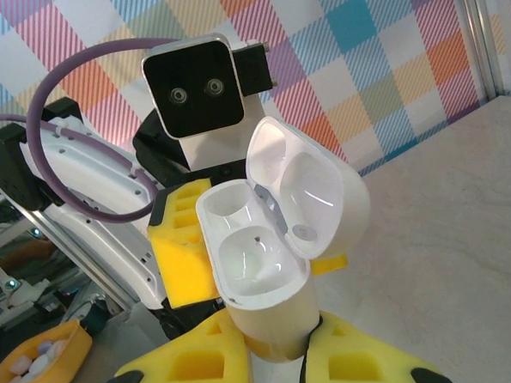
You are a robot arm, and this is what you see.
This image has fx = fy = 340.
Query: How big is the gap between the gripper tips and the white charging case seen at 301,208?
Result: Around 3.6 centimetres to the white charging case seen at 301,208.
